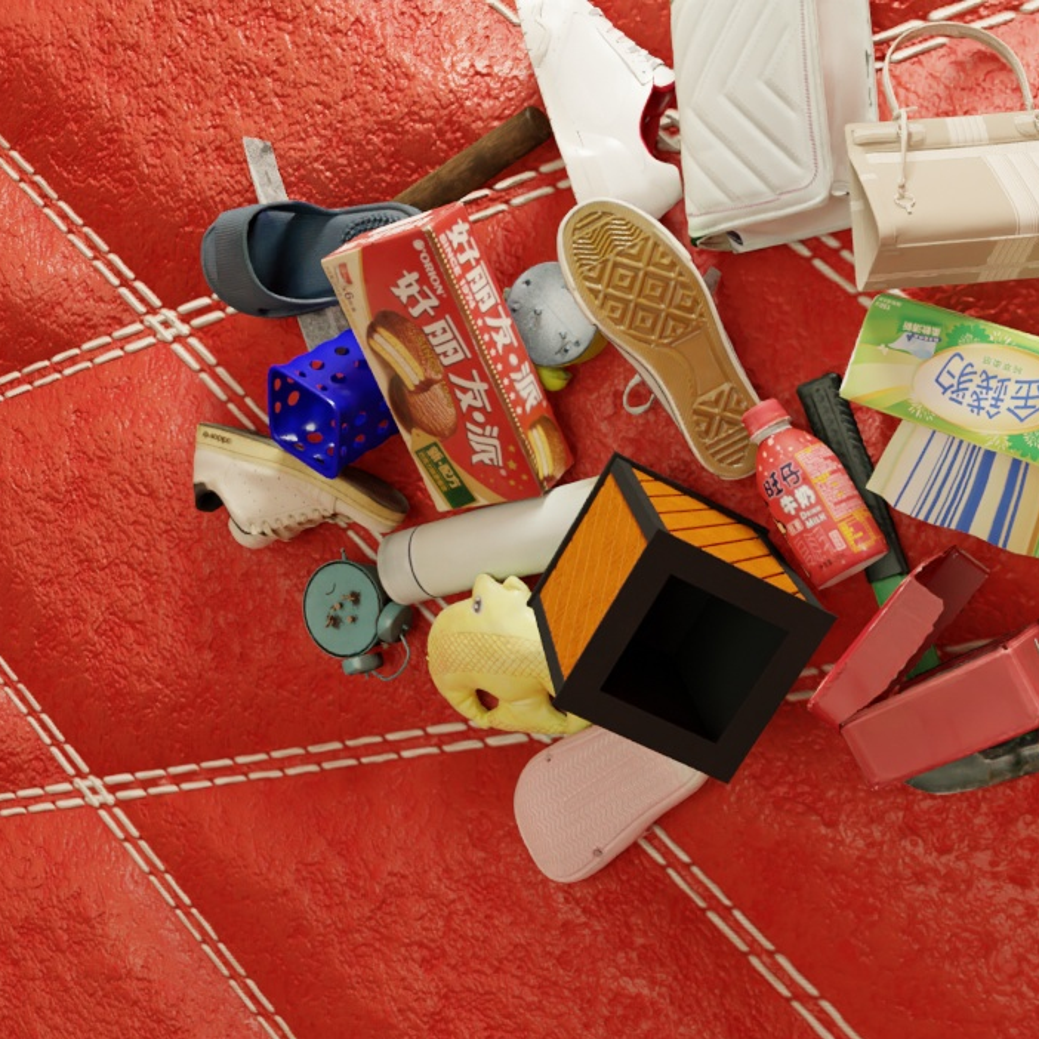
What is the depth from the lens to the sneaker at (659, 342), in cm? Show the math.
Edges: (561, 223), (753, 471)
Real span parallel to the image plane ≈ 24.1 cm
Apparent span = √((753 − 561)² + (471 − 223)²) = 314 px
Focal length ≈ 1360 px
Distance from the camera = focal length × real span ÷ apparent span = 1360 × 24.1 ÷ 314 = 104.4 cm
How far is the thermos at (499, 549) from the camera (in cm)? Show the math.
Edges: (377, 565), (582, 508)
Real span parallel to the image plane ≈ 17.8 cm
Apparent span = √((582 − 377)² + (565 − 508)²) = 213 px
Distance from the camera = focal length × real span ÷ apparent span = 1360 × 17.8 ÷ 213 = 113.7 cm
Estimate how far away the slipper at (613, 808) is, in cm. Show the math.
Edges: (538, 869), (671, 758)
Real span parallel to the image plane ≈ 14.1 cm
Apparent span = √((671 − 538)² + (869 − 758)²) = 173 px
Distance from the camera = focal length × real span ÷ apparent span = 1360 × 14.1 ÷ 173 = 110.8 cm
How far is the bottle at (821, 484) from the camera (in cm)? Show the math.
Edges: (757, 403), (852, 575)
Real span parallel to the image plane ≈ 14.1 cm
Apparent span = √((852 − 757)² + (575 − 403)²) = 196 px
Distance from the camera = focal length × real span ÷ apparent span = 1360 × 14.1 ÷ 196 = 97.8 cm
